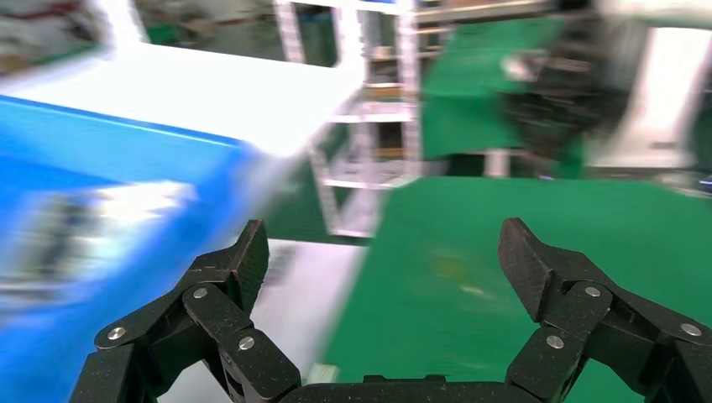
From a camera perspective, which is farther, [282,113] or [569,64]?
[282,113]

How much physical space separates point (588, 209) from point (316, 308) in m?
0.55

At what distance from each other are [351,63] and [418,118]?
82.6 cm

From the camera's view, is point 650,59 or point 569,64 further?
point 650,59

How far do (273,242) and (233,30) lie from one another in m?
5.14

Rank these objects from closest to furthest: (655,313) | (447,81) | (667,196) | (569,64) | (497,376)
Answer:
1. (655,313)
2. (569,64)
3. (497,376)
4. (667,196)
5. (447,81)

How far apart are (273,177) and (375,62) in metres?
1.69

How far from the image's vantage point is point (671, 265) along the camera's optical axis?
0.55 meters

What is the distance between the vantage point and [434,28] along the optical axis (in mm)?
2288

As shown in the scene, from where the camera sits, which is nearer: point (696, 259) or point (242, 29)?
point (696, 259)

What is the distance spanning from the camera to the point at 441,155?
4.600ft

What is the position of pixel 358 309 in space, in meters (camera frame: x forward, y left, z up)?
(0.567, -0.002, -0.161)

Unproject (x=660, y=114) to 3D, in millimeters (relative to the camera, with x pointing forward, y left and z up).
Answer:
(1587, -1331, 402)

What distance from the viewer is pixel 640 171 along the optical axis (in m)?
1.71

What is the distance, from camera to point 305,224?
82.67 inches

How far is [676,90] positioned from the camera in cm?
151.8

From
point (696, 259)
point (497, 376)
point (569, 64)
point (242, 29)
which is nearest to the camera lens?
point (569, 64)

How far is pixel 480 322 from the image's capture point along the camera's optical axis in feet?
1.71

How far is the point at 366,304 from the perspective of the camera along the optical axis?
0.57m

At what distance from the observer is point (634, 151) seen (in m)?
1.71

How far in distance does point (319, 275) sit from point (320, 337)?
15.3cm

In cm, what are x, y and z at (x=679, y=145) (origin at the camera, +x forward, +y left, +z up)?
(163.3, -145.6, 27.3)

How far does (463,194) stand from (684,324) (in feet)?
2.28
